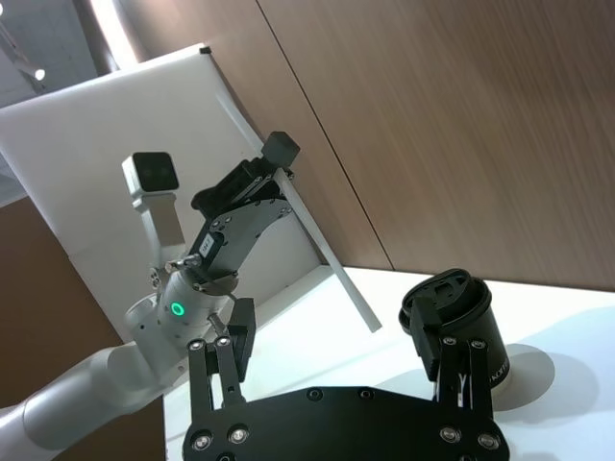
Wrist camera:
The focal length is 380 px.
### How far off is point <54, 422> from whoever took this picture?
I'd say 35.5 centimeters.

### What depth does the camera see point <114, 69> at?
About 250.3 centimeters.

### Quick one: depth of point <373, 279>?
It's about 77.9 centimeters away.

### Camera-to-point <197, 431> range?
11.3 centimeters.

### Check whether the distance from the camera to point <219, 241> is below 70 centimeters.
Yes.

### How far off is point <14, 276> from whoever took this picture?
It's 81.1 centimeters away.

